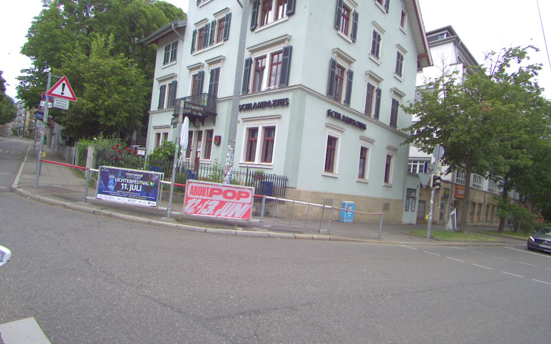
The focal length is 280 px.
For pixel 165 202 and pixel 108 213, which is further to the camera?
pixel 165 202

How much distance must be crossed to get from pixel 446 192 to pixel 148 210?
85.6ft

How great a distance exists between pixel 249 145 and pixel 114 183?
7.85 metres

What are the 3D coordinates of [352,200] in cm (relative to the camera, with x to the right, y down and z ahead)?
(418, 113, 1567)

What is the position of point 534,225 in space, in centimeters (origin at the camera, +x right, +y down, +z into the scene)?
(2106, 357, 2313)

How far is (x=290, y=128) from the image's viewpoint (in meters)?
12.7

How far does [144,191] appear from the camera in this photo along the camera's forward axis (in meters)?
7.78

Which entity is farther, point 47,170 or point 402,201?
point 402,201

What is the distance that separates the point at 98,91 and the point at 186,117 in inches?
435

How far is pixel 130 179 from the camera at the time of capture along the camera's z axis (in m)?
7.82

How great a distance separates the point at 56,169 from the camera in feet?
53.7

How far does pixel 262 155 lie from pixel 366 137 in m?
6.21

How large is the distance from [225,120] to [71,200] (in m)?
9.04

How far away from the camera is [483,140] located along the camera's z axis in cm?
1601

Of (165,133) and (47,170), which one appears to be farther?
(165,133)

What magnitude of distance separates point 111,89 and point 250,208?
69.1 feet

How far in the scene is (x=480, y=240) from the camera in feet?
50.2

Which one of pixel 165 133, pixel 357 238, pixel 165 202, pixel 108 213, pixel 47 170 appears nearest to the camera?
pixel 108 213

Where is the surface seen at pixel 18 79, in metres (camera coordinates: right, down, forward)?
(-22.23, -8.30, 24.34)

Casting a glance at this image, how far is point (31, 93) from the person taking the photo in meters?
24.5

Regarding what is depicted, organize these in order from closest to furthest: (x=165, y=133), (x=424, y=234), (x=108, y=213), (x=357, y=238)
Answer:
1. (x=108, y=213)
2. (x=357, y=238)
3. (x=424, y=234)
4. (x=165, y=133)

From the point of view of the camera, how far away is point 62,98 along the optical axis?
9308 millimetres

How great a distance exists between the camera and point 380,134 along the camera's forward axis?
56.9 feet
